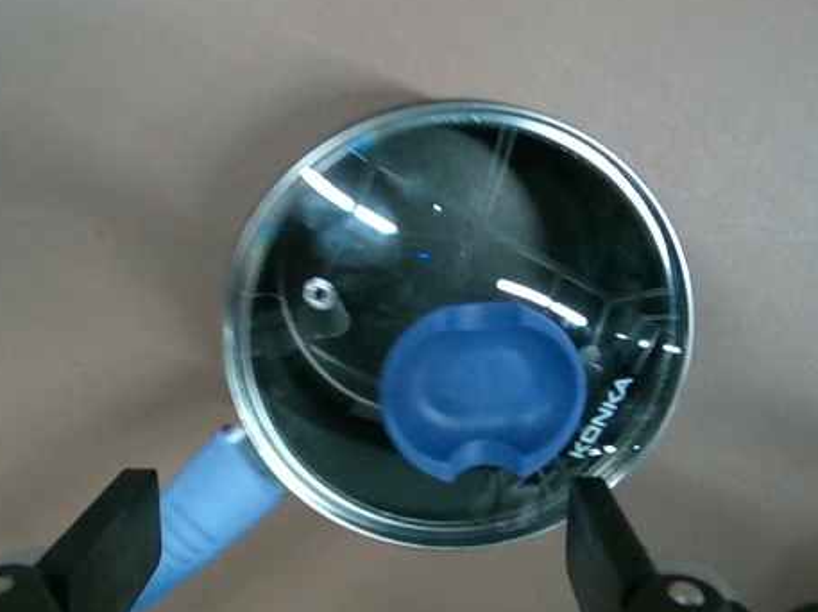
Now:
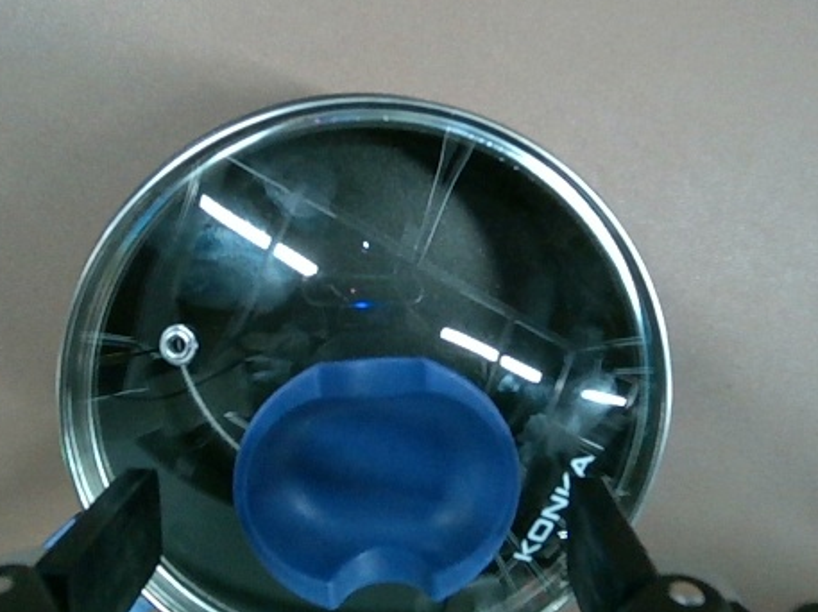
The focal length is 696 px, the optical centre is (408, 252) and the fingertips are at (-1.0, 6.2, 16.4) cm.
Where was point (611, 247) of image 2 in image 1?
[648, 218]
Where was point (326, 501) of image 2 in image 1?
[444, 406]
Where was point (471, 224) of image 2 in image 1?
[524, 193]
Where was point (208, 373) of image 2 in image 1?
[342, 315]
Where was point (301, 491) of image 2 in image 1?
[426, 398]
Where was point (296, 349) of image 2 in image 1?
[405, 297]
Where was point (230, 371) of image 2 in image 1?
[358, 313]
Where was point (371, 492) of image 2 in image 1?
[475, 399]
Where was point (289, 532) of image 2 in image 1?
[417, 427]
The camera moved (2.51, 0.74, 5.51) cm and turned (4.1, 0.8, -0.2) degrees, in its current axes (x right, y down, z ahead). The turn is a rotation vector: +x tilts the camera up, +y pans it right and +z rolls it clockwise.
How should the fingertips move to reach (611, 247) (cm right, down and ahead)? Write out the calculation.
Same point in image 1: (648, 218)
Lens distortion: small
Corrected for the turn = (648, 218) rotated by (-4.1, -0.8, 0.2) degrees = (637, 269)
Shift in x = 637 - 611 = 26 px
Pixels from centre = 637 - 408 = 229 px
Depth = (focal length × move right - pixels from centre × move ahead) / shift = (696 × 2.51 - 229 × 5.51) / 26 = (1746.96 - 1261.79) / 26 = 485.17 / 26 = 18.7 cm
Right of the camera = (x - centre x) × depth / focal length = (611 - 408) × 18.7 / 696 = 5.5 cm
Down from the camera = (y - centre y) × depth / focal length = (247 - 252) × 18.7 / 696 = -0.1 cm
From the fingertips = (right, down, depth) - fingertips = (5.5, -0.1, 18.7) - (-1.0, 6.2, 16.4) = (6.5, -6.3, 2.3) cm
If I closed now, would that point be between the fingertips? no
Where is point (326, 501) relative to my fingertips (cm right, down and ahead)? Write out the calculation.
Same point in image 1: (444, 406)
Lens distortion: small
Corrected for the turn = (444, 406) rotated by (-4.1, -0.8, 0.2) degrees = (434, 459)
Shift in x = 434 - 326 = 108 px
Pixels from centre = 434 - 408 = 26 px
Depth = (focal length × move right - pixels from centre × move ahead) / shift = (696 × 2.51 - 26 × 5.51) / 108 = (1746.96 - 143.26) / 108 = 1603.7 / 108 = 14.8 cm
Right of the camera = (x - centre x) × depth / focal length = (326 - 408) × 14.8 / 696 = -1.7 cm
Down from the camera = (y - centre y) × depth / focal length = (501 - 252) × 14.8 / 696 = 5.3 cm
From the fingertips = (right, down, depth) - fingertips = (-1.7, 5.3, 14.8) - (-1.0, 6.2, 16.4) = (-0.7, -0.9, -1.6) cm
If I closed now, would that point be between the fingertips? maybe
